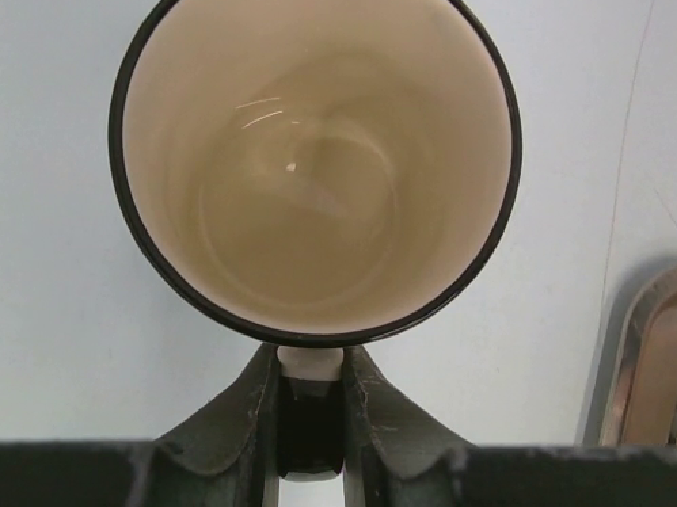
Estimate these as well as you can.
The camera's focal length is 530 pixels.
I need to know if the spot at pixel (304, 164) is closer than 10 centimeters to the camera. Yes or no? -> no
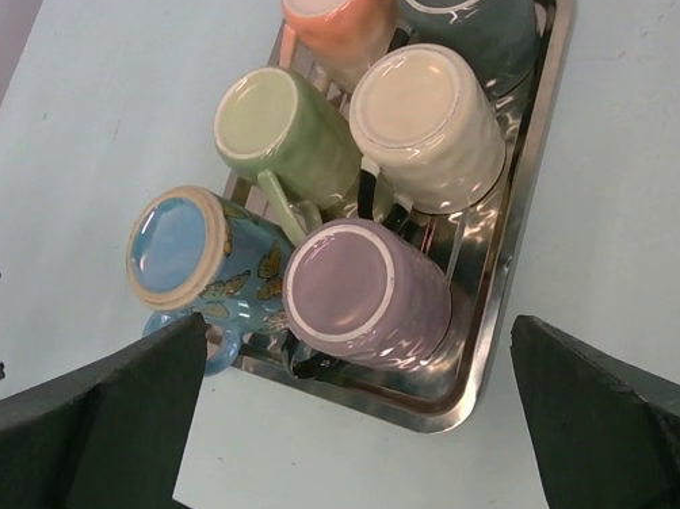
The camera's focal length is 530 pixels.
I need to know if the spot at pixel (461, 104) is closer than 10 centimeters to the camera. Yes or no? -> no
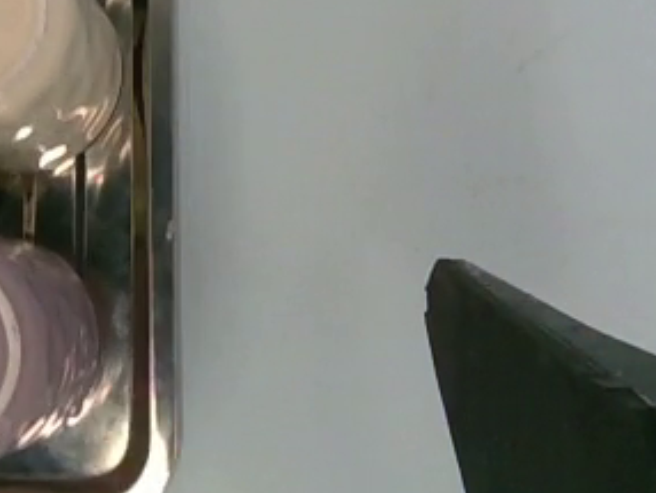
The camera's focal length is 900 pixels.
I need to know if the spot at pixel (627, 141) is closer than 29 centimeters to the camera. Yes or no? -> no
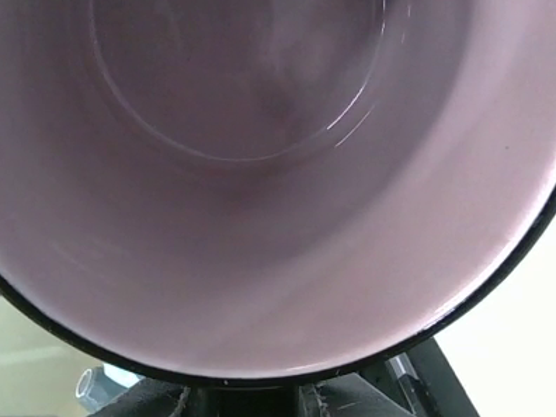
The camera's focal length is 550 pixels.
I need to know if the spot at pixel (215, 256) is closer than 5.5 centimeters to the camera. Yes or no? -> no
